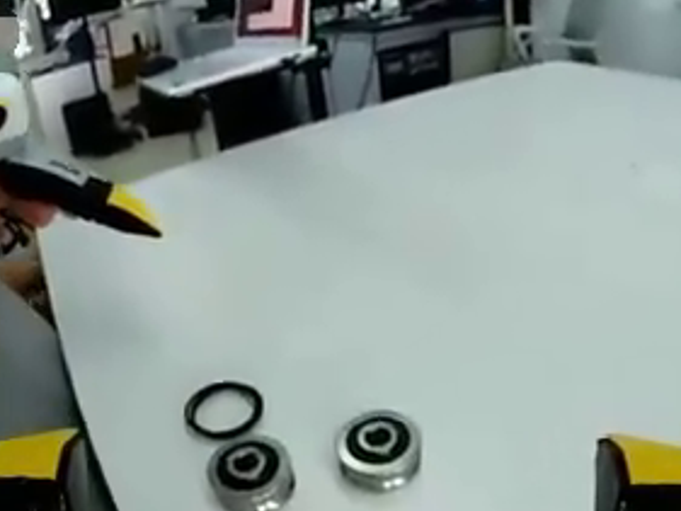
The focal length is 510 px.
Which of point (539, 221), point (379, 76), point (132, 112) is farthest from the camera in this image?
point (132, 112)

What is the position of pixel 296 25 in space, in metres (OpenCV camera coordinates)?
(-0.074, -0.382, 0.790)

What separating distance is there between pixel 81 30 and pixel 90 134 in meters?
0.802

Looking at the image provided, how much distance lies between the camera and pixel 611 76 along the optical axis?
0.958m

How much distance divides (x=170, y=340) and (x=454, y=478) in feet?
0.722

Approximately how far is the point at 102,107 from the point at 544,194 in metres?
3.609

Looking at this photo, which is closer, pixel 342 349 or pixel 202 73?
pixel 342 349

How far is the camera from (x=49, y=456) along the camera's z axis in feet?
0.303

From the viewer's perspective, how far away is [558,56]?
2.163 m

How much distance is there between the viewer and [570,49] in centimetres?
202.4

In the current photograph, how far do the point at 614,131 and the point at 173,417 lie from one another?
0.654 metres

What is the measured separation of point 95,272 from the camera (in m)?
0.450

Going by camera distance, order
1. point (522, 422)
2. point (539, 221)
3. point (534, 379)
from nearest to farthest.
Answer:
1. point (522, 422)
2. point (534, 379)
3. point (539, 221)

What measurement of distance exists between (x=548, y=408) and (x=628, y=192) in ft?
1.030

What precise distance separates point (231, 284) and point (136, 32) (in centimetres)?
421.1

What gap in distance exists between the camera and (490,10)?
2.341m

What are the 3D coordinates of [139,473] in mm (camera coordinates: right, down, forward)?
(-109, 122, 249)

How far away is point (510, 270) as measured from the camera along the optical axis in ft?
1.256

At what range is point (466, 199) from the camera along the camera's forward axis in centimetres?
50.1

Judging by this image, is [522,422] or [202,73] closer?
[522,422]

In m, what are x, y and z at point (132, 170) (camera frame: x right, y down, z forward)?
(-1.337, -0.516, 3.055)

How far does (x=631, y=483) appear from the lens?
82 mm

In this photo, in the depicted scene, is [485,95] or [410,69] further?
[410,69]
